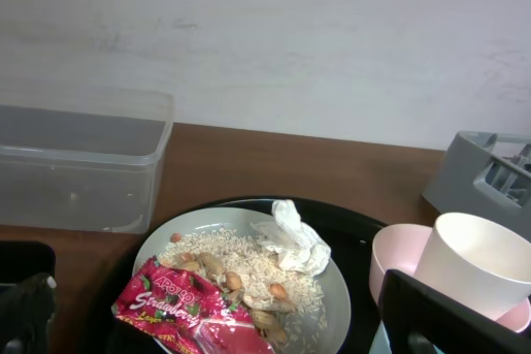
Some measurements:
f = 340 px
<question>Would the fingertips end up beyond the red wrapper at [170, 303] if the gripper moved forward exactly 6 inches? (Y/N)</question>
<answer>Y</answer>
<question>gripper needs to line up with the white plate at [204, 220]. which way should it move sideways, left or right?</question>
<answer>left</answer>
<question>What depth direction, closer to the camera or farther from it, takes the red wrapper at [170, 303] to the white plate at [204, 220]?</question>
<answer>farther</answer>
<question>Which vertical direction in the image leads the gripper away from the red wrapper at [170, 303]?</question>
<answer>up</answer>
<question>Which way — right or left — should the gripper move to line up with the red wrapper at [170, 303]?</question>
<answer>left</answer>
